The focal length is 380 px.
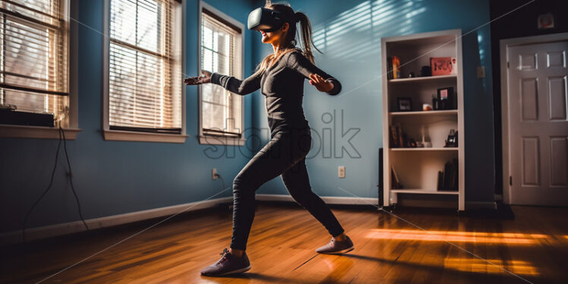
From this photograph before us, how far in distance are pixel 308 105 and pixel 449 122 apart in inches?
62.2

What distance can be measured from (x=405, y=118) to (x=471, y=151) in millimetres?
737

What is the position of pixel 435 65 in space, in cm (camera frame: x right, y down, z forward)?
(153, -77, 385)

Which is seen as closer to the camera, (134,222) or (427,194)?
(134,222)

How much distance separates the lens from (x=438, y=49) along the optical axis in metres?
3.98

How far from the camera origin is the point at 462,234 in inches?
105

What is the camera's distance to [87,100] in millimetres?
2695

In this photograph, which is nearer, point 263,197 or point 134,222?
point 134,222

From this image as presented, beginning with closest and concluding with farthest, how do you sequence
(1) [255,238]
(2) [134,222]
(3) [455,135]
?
(1) [255,238]
(2) [134,222]
(3) [455,135]

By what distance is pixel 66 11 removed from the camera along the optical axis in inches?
101

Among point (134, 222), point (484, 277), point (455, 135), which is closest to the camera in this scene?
point (484, 277)

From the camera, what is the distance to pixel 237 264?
1.64 m

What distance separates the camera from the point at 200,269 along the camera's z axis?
1770 mm

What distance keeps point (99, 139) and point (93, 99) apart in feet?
0.95

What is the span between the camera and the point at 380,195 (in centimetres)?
403

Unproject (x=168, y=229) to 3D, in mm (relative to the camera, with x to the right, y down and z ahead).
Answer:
(-862, 657, 2861)

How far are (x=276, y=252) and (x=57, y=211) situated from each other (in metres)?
1.46

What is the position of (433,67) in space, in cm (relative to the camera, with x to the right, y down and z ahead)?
(150, -75, 385)

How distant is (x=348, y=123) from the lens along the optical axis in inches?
173

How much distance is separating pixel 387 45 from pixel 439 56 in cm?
55

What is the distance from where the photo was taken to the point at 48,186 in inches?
95.0

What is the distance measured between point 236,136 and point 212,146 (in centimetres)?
50

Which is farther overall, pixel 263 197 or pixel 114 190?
pixel 263 197
